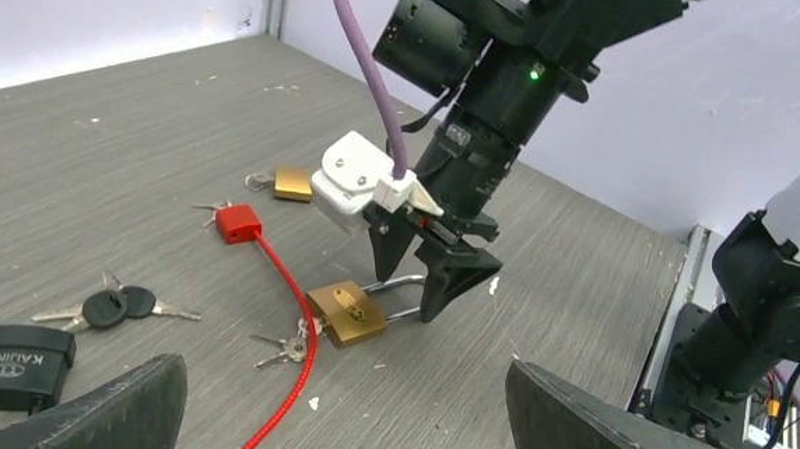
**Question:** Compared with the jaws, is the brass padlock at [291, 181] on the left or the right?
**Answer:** Left

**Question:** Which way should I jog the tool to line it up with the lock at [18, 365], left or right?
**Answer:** Left

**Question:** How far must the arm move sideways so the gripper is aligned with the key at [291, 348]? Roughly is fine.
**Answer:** Left by 4 centimetres

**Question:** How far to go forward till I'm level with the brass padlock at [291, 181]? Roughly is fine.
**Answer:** 37 centimetres

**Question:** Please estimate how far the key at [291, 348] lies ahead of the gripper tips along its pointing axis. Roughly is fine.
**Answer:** 16 centimetres

